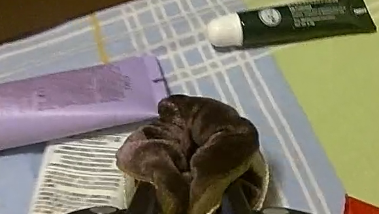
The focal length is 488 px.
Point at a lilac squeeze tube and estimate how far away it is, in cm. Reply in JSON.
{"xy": [41, 108], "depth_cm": 19.7}
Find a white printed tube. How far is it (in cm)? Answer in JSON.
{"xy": [77, 187], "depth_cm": 18.9}
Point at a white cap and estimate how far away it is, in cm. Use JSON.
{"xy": [225, 31], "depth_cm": 22.4}
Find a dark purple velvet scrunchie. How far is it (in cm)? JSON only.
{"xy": [195, 137], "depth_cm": 15.1}
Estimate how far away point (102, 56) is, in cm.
23.4
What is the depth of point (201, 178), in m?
0.14
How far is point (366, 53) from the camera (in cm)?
22.5
